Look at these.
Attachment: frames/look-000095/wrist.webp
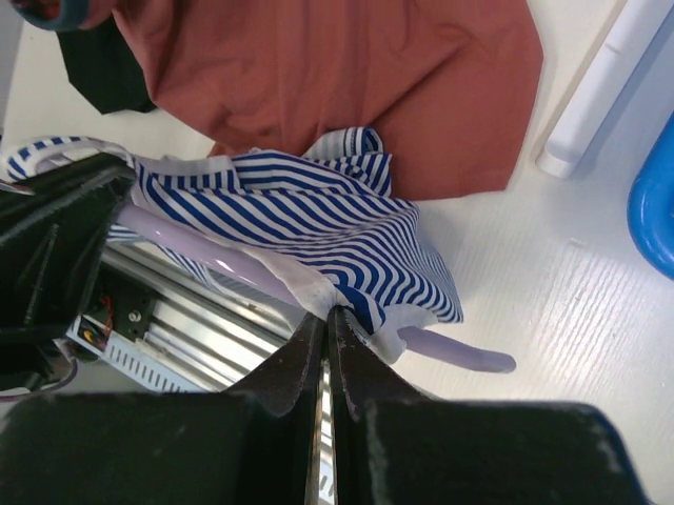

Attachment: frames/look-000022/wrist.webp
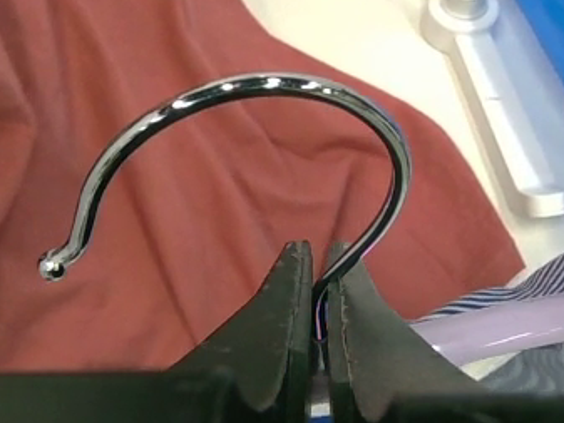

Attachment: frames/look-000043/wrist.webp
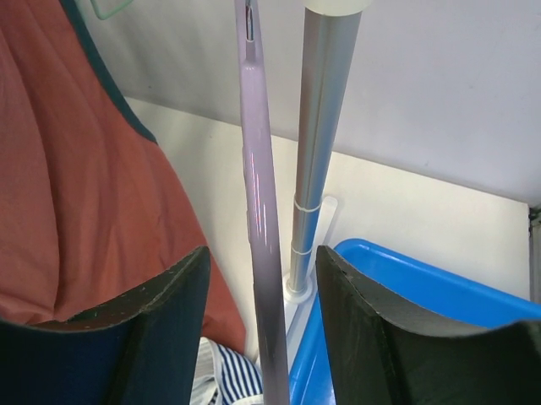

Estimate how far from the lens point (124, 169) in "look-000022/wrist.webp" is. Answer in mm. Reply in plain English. I'd estimate 349 millimetres.
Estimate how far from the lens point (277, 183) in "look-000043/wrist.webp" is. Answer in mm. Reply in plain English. Somewhere near 666 millimetres.
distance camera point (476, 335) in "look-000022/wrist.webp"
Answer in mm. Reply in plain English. About 140 millimetres from the camera.
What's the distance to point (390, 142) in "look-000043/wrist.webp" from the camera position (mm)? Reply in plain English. Estimated at 639 millimetres.
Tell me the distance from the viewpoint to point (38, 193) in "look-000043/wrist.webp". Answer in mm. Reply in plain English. Its depth is about 338 millimetres.
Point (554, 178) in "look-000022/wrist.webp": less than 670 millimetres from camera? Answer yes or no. Yes.
